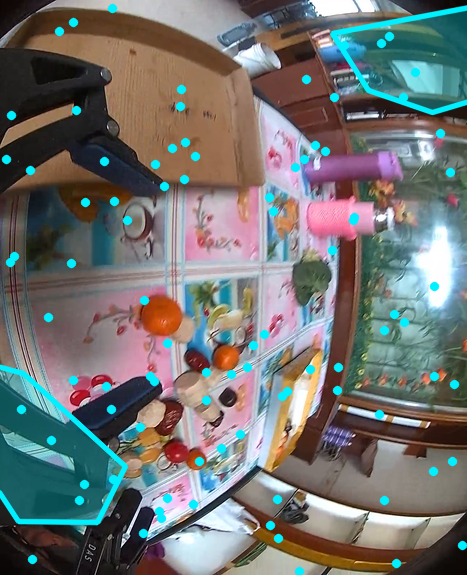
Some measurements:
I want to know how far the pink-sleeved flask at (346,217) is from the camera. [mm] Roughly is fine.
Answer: 376 millimeters
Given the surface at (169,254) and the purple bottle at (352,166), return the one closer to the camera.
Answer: the surface at (169,254)
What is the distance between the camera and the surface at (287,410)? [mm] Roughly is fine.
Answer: 356 millimeters
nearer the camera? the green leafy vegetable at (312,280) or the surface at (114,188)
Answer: the surface at (114,188)
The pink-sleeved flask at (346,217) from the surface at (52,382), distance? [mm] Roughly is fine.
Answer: 504 millimeters
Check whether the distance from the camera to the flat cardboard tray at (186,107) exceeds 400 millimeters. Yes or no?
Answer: no
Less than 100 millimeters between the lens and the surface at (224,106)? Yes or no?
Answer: no
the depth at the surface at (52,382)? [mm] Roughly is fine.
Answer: 126 millimeters
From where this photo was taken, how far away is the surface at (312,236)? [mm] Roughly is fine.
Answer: 463 millimeters
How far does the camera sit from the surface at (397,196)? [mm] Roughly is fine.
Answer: 906 millimeters
